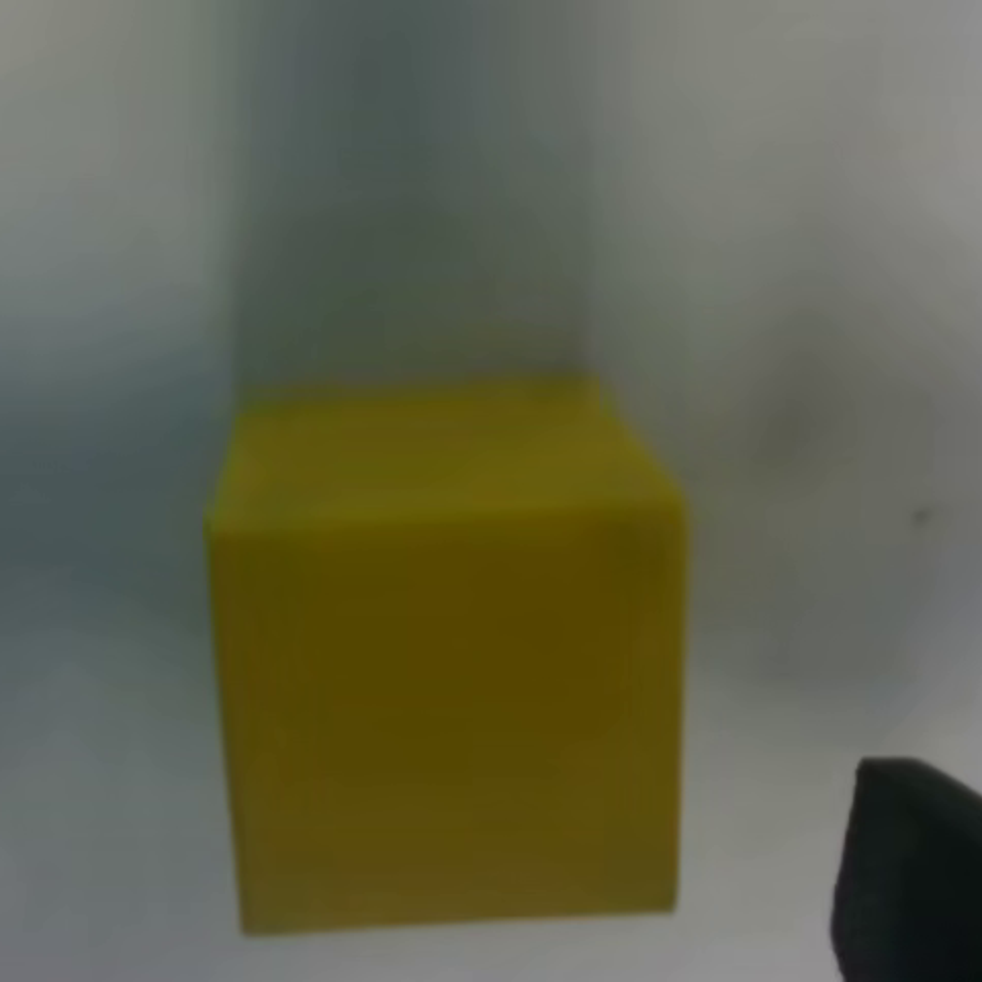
* **the plain yellow matte cube at (444, 655) from fingertips, gripper axes (millimetres; positive means right and down and forward):** (+5, -22, -9)
